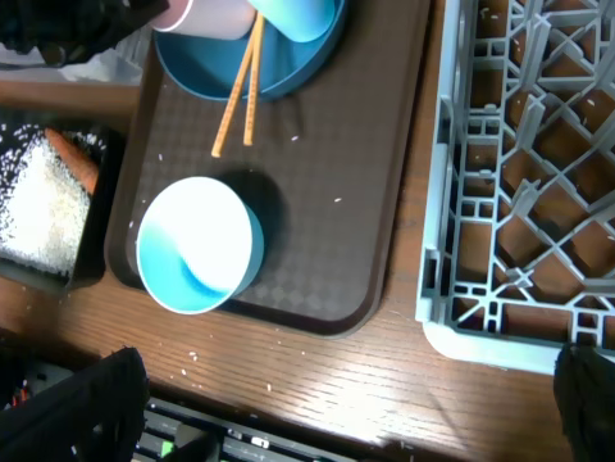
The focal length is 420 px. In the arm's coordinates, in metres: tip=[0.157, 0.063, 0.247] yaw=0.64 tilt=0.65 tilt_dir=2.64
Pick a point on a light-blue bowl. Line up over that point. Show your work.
Light-blue bowl: pixel (200, 239)
Going straight down, the gripper lands at: (434, 322)
Error right in the image ≈ -0.226 m
Error up in the image ≈ 0.072 m
Image right, in the arm's axes = (cos(yaw), sin(yaw)) = (cos(0.64), sin(0.64)) = (0.802, 0.597)
Image up, in the arm's axes = (-sin(yaw), cos(yaw)) = (-0.597, 0.802)
Move = error right * image right + error up * image up = -0.226 * (0.802, 0.597) + 0.072 * (-0.597, 0.802) = (-0.224, -0.077) m
Goal = tip + move = (0.157, 0.063) + (-0.224, -0.077) = (-0.067, -0.014) m
Distance to move = sqrt((-0.224)^2 + (-0.077)^2) = 0.237 m
Already lined up (within 0.02 m)? 0.237 >= 0.02, so no
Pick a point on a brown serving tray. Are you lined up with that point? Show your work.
Brown serving tray: pixel (314, 181)
Going straight down, the gripper lands at: (434, 322)
Error right in the image ≈ -0.109 m
Error up in the image ≈ 0.123 m
Image right, in the arm's axes = (cos(yaw), sin(yaw)) = (cos(0.64), sin(0.64)) = (0.802, 0.597)
Image up, in the arm's axes = (-sin(yaw), cos(yaw)) = (-0.597, 0.802)
Move = error right * image right + error up * image up = -0.109 * (0.802, 0.597) + 0.123 * (-0.597, 0.802) = (-0.161, 0.034) m
Goal = tip + move = (0.157, 0.063) + (-0.161, 0.034) = (-0.004, 0.097) m
Distance to move = sqrt((-0.161)^2 + 0.034^2) = 0.165 m
Lined up (within 0.02 m)? 0.165 >= 0.02, so no
